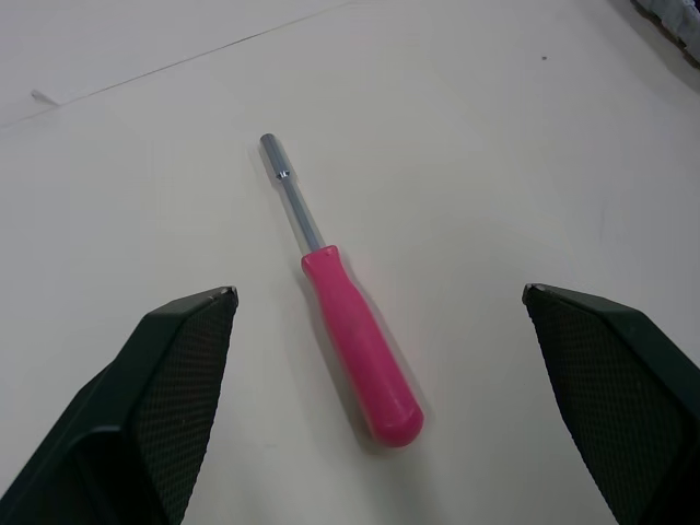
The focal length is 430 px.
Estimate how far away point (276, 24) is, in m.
0.32
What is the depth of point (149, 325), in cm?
7.2
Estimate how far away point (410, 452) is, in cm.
16.1
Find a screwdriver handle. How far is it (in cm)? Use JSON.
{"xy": [392, 412], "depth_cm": 14.8}
